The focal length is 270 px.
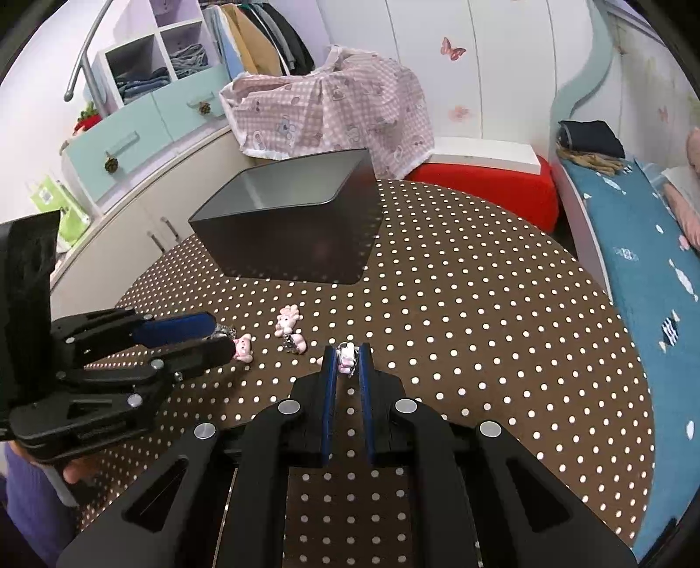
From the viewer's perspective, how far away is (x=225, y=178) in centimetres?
90.2

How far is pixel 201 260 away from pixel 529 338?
1.063 ft

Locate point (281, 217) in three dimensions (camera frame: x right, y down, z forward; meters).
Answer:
(-0.041, -0.047, 0.165)

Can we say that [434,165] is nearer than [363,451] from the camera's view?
No

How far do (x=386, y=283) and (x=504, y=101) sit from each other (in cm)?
139.5

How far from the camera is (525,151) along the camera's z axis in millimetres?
944

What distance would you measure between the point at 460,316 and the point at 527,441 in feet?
0.284

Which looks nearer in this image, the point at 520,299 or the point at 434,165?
the point at 520,299

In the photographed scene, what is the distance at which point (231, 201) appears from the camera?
22.7 centimetres

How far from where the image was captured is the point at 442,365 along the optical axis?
13.9 centimetres

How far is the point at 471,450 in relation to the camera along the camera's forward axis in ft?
0.200

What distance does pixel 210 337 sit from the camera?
6.97 inches

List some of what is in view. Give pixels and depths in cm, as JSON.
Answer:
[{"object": "small pink charm", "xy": [347, 355], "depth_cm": 12.9}, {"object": "red stool", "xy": [481, 188], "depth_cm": 102.3}]

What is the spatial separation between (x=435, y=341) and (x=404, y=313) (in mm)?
28

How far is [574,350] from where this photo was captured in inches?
4.55

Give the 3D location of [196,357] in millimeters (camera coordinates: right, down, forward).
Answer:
(-80, 35, 127)

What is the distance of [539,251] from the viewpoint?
17.0cm

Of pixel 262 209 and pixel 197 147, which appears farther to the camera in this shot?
pixel 197 147
